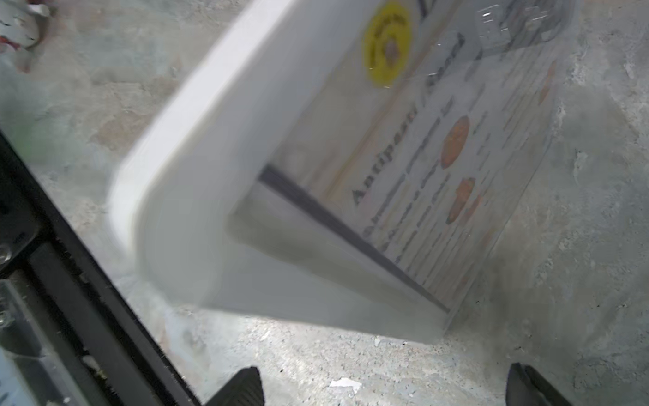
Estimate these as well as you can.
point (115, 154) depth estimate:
33.0 cm
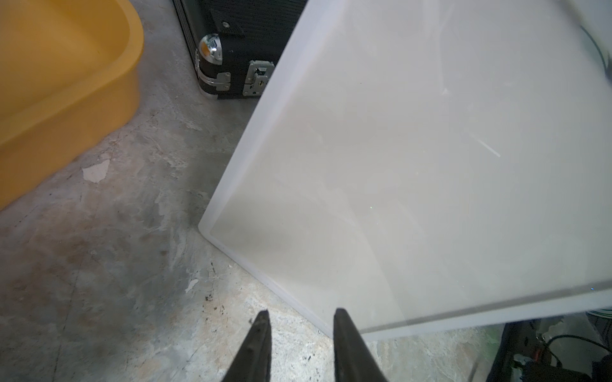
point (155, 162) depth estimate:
19.0 cm
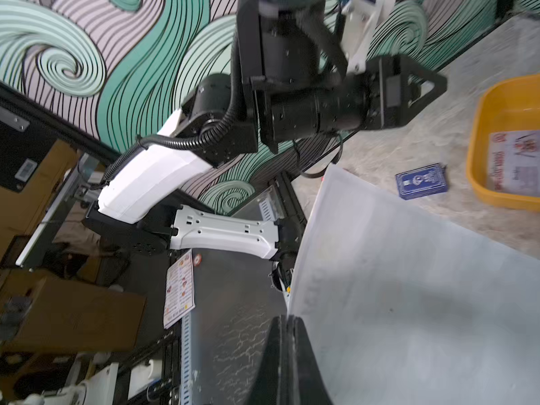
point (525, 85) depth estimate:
39.9 cm
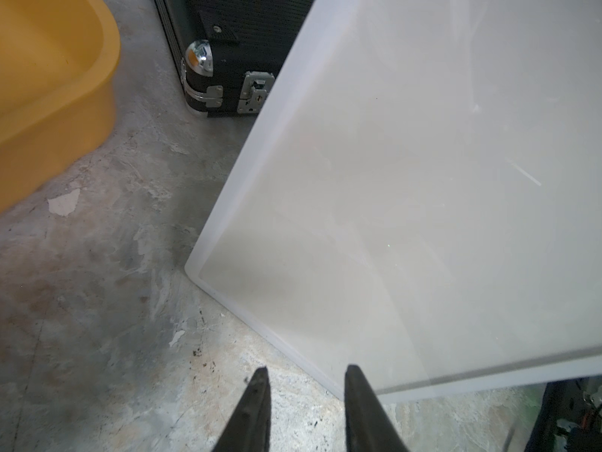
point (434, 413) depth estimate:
23.3 cm
